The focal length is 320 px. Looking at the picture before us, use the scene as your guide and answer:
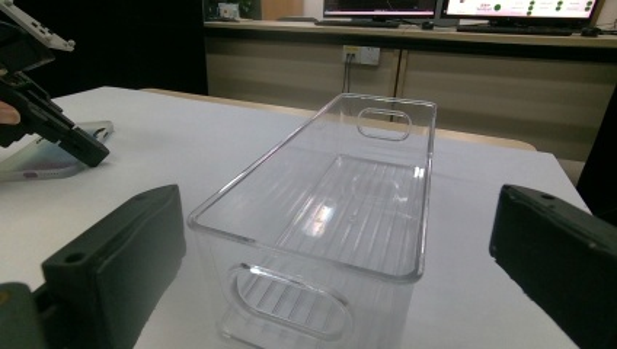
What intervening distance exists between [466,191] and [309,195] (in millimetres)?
153

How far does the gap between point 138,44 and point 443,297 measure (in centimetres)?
159.6

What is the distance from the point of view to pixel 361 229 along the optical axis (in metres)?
0.254

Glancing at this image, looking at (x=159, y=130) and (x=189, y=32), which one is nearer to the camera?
(x=159, y=130)

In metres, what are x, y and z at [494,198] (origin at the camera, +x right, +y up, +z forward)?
(0.173, -0.023, 0.293)

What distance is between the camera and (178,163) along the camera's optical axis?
1.143 ft

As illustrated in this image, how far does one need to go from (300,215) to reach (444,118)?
1404 mm

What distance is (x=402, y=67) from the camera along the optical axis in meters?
1.438

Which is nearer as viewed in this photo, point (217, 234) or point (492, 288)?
point (217, 234)

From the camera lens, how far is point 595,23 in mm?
1343

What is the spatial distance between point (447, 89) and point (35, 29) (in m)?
1.451

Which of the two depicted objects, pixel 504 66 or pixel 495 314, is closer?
pixel 495 314

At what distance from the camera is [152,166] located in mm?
340

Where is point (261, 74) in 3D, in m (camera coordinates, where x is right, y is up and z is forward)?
(-0.244, 0.518, 1.652)

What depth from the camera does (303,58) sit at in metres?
1.546

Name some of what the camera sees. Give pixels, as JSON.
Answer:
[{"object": "long clear plastic bin", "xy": [342, 197]}]

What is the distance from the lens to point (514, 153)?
38.5cm

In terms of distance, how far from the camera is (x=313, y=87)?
1.594 meters
